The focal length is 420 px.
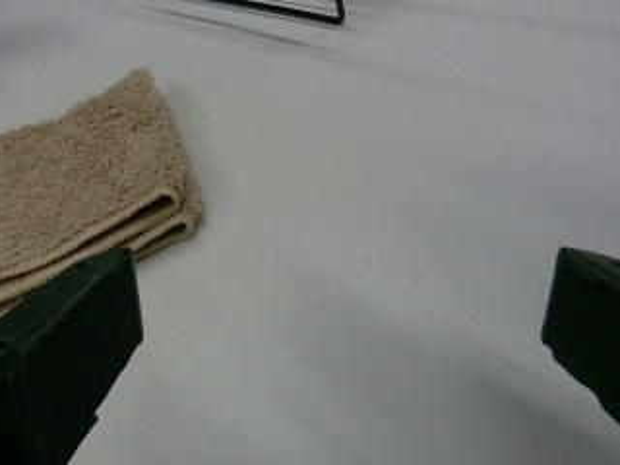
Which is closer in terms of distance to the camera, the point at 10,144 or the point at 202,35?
the point at 10,144

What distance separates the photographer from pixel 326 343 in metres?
0.140

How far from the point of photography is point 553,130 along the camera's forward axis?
17.3 cm

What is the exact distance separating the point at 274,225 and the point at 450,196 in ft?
0.235

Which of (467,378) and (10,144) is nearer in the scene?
(467,378)

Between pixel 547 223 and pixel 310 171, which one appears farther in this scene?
pixel 310 171

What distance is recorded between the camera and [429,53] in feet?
0.737

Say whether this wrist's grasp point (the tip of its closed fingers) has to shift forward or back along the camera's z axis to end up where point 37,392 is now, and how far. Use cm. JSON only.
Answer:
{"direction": "back", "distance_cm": 5.3}

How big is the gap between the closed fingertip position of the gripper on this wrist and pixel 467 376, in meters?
0.054

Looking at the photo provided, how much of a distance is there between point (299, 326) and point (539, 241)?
87mm

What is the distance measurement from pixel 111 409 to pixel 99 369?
0.083 metres

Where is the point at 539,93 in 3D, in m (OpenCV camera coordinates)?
(0.102, -0.061, 0.188)

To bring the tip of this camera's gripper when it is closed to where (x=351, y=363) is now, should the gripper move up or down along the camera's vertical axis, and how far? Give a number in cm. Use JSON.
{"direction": "down", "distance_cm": 3.3}

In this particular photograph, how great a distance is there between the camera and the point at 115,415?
14.1cm

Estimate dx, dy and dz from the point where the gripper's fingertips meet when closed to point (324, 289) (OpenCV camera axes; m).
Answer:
(-0.001, 0.012, 0.041)

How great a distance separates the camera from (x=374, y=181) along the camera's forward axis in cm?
17.9

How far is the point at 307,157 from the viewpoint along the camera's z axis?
198 millimetres

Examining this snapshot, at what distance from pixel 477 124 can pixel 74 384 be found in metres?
0.177

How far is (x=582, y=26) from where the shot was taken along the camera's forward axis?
0.208 meters

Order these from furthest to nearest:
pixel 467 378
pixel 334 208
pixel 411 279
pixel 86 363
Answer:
pixel 334 208 → pixel 411 279 → pixel 467 378 → pixel 86 363

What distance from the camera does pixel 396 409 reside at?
12.3 cm

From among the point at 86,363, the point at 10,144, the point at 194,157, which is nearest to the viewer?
the point at 86,363

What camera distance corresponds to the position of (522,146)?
17.2cm

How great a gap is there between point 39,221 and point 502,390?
19.9 centimetres

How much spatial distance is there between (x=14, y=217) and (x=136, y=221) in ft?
0.223

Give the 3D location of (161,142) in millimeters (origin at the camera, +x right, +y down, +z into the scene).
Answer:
(-71, -43, 200)

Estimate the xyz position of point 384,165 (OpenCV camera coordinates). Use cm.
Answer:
(3.2, -2.9, 18.3)
